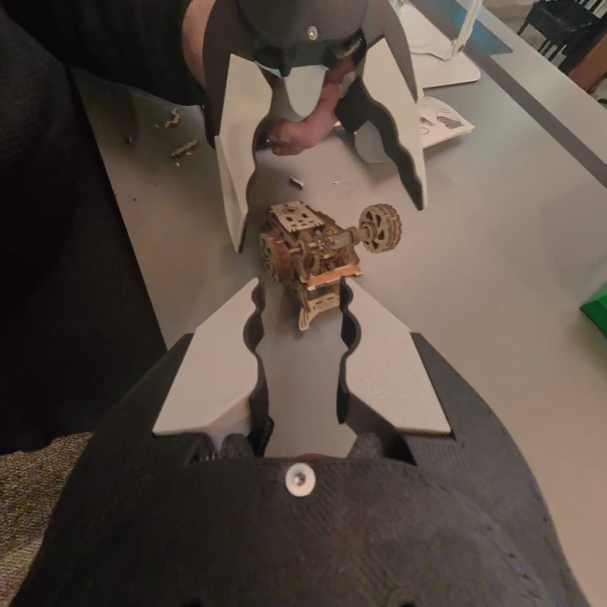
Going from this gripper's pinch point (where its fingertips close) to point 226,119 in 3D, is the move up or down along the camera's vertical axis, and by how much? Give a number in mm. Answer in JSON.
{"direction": "up", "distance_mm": 86}

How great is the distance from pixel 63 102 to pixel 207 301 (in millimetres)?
190

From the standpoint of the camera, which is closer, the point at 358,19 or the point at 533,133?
the point at 358,19

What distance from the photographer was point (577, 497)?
0.188 m

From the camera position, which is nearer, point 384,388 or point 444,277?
point 384,388

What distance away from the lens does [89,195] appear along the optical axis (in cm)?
22.0

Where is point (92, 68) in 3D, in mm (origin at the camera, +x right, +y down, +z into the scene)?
(-207, -230, 249)

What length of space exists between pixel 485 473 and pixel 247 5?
21.2 centimetres

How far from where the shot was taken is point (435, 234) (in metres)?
0.267

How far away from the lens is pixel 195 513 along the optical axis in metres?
0.045

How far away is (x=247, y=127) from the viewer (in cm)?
14.3

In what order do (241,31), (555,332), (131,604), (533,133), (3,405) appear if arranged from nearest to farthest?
(131,604) < (241,31) < (3,405) < (555,332) < (533,133)

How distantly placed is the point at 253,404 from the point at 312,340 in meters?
0.135

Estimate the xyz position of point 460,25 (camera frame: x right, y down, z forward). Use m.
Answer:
(0.292, -0.516, 0.473)

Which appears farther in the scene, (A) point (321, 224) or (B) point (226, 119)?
(A) point (321, 224)

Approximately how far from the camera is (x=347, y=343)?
11.0cm

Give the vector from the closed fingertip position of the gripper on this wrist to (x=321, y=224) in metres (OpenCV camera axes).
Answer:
(0.014, -0.045, 0.042)

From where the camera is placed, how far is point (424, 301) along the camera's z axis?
0.233 m

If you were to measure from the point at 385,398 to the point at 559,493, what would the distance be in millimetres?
234

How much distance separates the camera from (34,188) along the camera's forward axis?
0.561 feet

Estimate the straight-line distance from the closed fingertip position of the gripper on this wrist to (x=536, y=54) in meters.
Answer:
0.705

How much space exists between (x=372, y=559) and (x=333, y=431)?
5.86 inches

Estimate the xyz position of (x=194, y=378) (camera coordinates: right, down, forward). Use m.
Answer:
(-0.032, 0.022, 0.074)

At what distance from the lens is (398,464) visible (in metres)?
0.052

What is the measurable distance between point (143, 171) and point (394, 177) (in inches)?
10.21

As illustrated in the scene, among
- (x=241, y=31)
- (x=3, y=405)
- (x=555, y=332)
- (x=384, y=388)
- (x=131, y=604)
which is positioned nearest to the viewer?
(x=131, y=604)

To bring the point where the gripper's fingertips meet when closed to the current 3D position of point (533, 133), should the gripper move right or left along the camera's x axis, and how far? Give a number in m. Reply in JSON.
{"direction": "right", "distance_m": 0.336}
